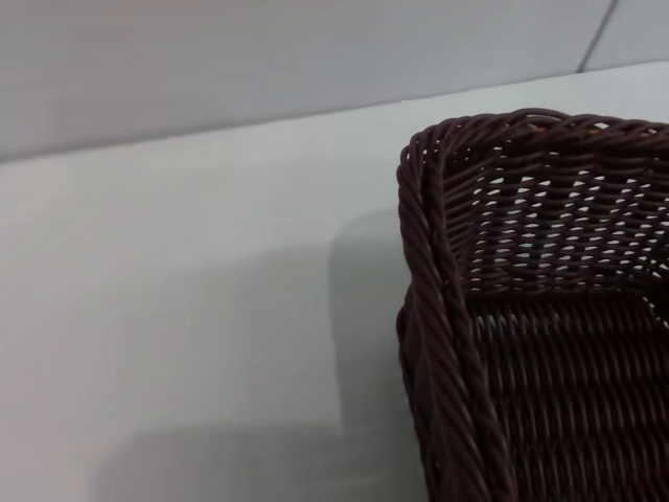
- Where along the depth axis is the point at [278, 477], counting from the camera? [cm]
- 33.0 cm
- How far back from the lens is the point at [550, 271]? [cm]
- 38.5 cm
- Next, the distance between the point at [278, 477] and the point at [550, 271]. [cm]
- 19.8 cm
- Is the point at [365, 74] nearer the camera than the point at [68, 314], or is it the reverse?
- the point at [68, 314]
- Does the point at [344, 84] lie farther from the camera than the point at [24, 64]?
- yes
